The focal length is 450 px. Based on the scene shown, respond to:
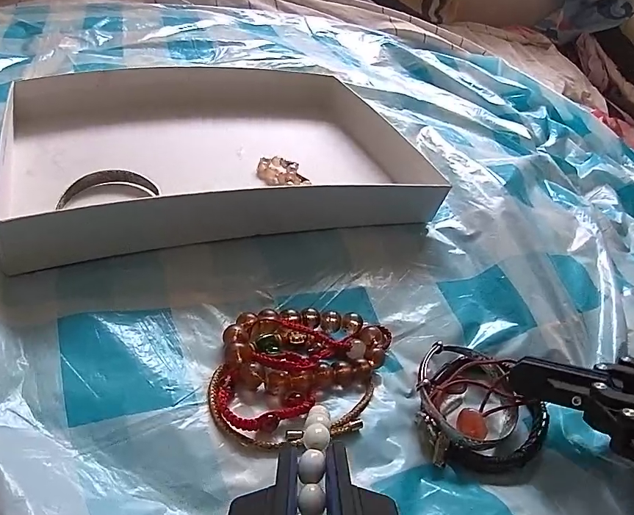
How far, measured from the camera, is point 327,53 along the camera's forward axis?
23.41 inches

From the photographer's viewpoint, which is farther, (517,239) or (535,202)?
(535,202)

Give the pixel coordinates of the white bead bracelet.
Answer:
(311, 467)

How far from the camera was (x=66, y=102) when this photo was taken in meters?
0.302

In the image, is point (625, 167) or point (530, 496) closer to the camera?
point (530, 496)

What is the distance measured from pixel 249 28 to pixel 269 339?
54.8 centimetres

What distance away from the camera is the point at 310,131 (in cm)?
38.9

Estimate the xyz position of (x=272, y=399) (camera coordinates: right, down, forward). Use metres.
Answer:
(-0.019, 0.061, 0.188)

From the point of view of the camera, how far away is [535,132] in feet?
2.085

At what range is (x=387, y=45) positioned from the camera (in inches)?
27.28

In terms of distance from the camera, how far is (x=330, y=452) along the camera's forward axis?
11.0 cm

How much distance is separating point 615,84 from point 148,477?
152.2 cm

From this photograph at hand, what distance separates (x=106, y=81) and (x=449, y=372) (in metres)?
0.322

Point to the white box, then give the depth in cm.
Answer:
[220,232], 24.6 cm

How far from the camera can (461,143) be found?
0.453 m

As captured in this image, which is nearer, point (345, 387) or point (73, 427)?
point (73, 427)

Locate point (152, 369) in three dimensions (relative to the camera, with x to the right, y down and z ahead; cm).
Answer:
(-7.1, 4.6, 18.1)

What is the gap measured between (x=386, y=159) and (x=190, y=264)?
207 mm

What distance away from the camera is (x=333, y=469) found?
0.100m

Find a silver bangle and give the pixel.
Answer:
(109, 188)
